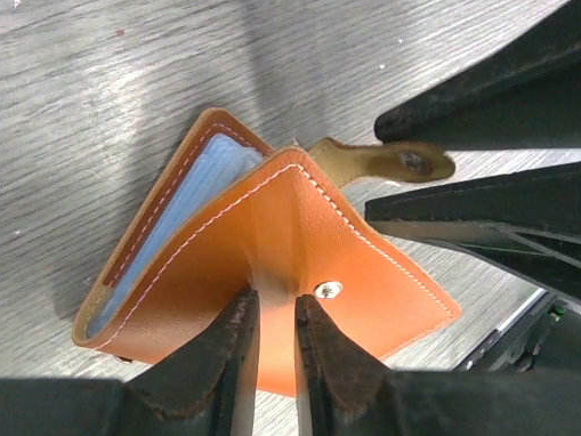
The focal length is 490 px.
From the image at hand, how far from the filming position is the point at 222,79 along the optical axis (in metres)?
0.14

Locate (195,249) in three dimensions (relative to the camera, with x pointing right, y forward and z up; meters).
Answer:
(-0.024, 0.125, -0.008)

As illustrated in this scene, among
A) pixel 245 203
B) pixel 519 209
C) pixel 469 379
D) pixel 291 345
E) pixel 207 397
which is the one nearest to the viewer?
pixel 469 379

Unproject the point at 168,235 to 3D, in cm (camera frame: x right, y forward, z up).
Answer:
(-3.4, 13.5, -0.5)

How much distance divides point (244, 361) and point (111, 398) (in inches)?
2.82

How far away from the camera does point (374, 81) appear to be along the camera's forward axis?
178 millimetres

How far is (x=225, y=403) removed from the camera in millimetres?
74

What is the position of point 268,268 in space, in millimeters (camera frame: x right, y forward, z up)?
(-6, 137, -14)

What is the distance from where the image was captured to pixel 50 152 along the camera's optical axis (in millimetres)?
113

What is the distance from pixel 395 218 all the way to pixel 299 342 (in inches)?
1.64

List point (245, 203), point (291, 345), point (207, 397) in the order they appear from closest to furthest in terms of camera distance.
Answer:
point (207, 397)
point (245, 203)
point (291, 345)

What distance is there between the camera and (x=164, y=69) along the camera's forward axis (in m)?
0.12

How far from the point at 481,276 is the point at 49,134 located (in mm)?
268

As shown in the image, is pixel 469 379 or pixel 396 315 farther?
pixel 396 315

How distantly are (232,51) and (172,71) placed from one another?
19 mm

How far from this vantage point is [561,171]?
93mm

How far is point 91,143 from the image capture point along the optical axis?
11.9 cm

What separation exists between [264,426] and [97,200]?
0.13 meters

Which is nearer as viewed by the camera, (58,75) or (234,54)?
(58,75)

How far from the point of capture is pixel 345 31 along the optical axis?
0.16 m

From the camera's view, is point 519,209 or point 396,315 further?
point 396,315

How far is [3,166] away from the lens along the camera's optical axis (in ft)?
0.35

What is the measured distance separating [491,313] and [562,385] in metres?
0.34
